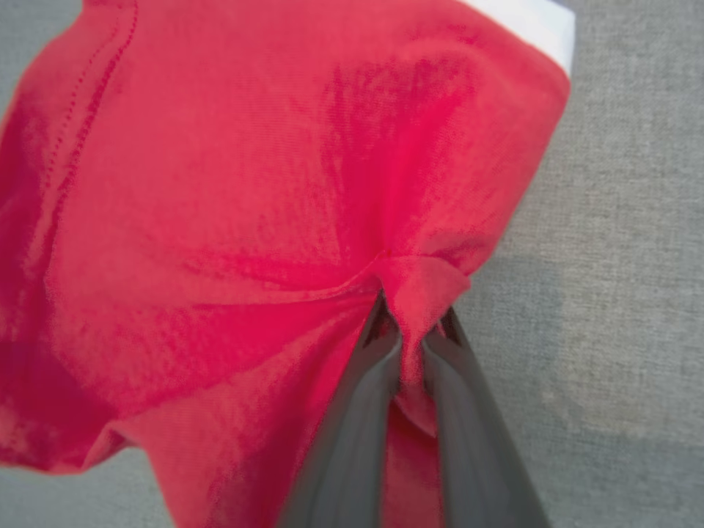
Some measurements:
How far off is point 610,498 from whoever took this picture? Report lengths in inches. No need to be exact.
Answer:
4 in
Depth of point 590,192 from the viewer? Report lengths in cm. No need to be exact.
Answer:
11 cm
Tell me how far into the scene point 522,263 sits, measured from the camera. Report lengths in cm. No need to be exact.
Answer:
11 cm
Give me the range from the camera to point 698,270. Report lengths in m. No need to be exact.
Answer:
0.10 m
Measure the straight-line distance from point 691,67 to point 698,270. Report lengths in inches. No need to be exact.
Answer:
3 in
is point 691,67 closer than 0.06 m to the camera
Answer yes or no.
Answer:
no
